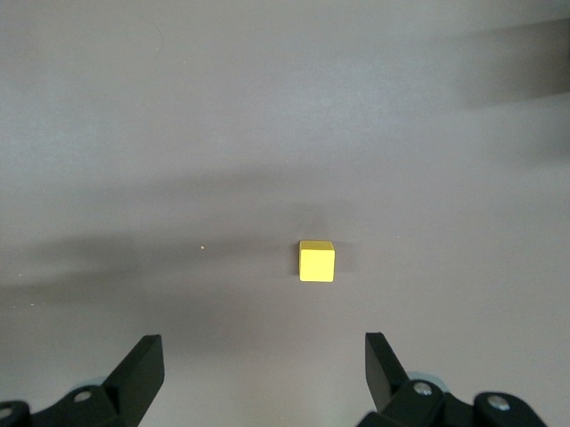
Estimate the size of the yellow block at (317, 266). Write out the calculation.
True size ≈ 6.1 cm
Endpoints: (317, 241), (317, 281)
Size in the image = 281 - 241 = 40 px
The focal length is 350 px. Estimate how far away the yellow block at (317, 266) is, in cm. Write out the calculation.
Depth = focal length · true size / size in the image = 350 · 6.1 / 40 = 53.4 cm
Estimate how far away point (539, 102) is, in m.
0.497
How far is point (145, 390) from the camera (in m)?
0.133
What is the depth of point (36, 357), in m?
0.603
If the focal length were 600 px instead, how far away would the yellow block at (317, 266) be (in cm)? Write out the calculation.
Depth = focal length · true size / size in the image = 600 · 6.1 / 40 = 91.5 cm
